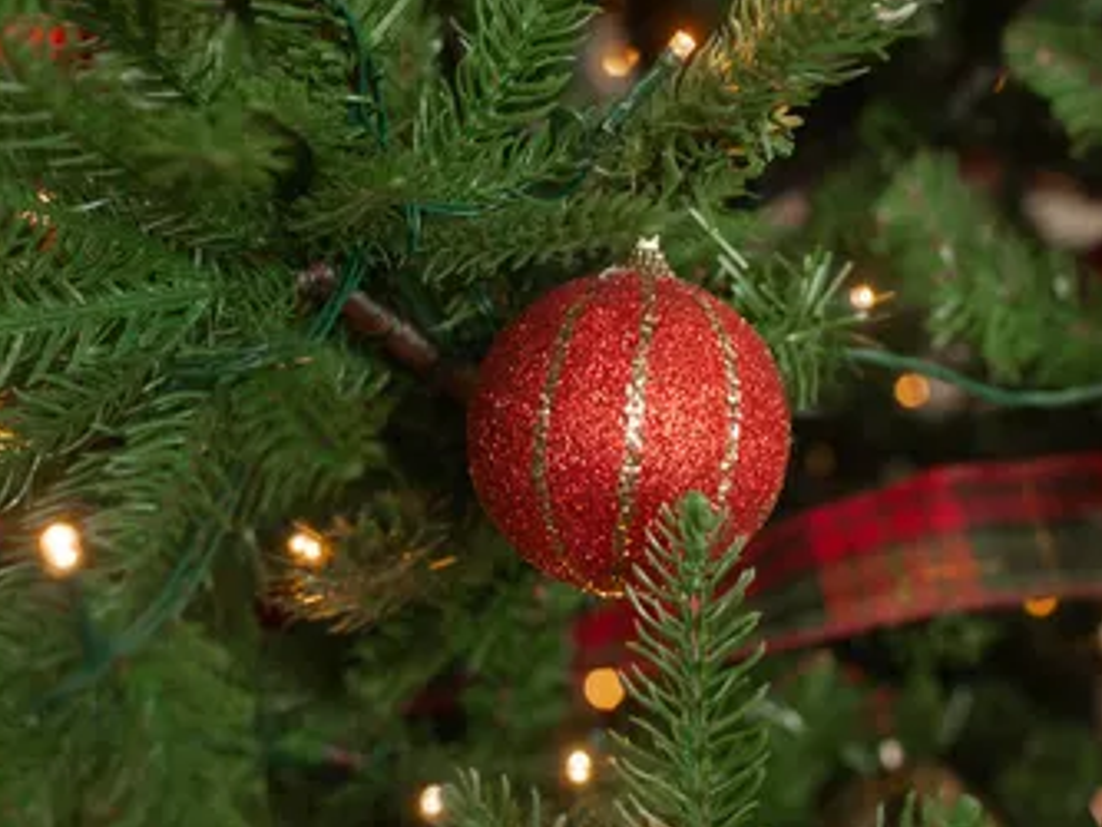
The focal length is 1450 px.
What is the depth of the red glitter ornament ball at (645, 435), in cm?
43.8
